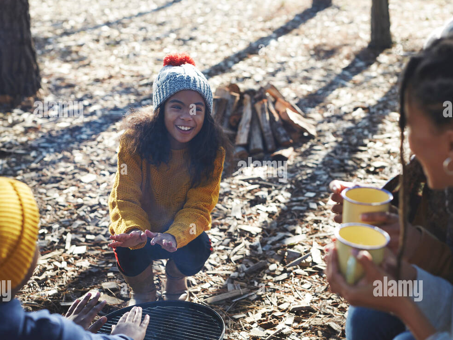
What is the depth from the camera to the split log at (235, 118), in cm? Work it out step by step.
Edges: (238, 111), (233, 128)
Real span across the view ~ 22.8 cm
Apparent span = sqrt((238 - 233)**2 + (128 - 111)**2) = 18 px
Focal length ~ 490 px
Distance from the camera = focal length * real span / apparent span = 490 * 22.8 / 18 = 620.7 cm
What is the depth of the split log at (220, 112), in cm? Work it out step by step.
Edges: (223, 97), (219, 124)
Real span across the view ~ 32.6 cm
Apparent span = sqrt((223 - 219)**2 + (124 - 97)**2) = 27 px
Distance from the camera = focal length * real span / apparent span = 490 * 32.6 / 27 = 591.6 cm
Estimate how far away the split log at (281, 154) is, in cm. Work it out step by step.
Edges: (270, 157), (293, 151)
Real span across the view ~ 27.3 cm
Apparent span = sqrt((293 - 270)**2 + (157 - 151)**2) = 24 px
Distance from the camera = focal length * real span / apparent span = 490 * 27.3 / 24 = 557.4 cm
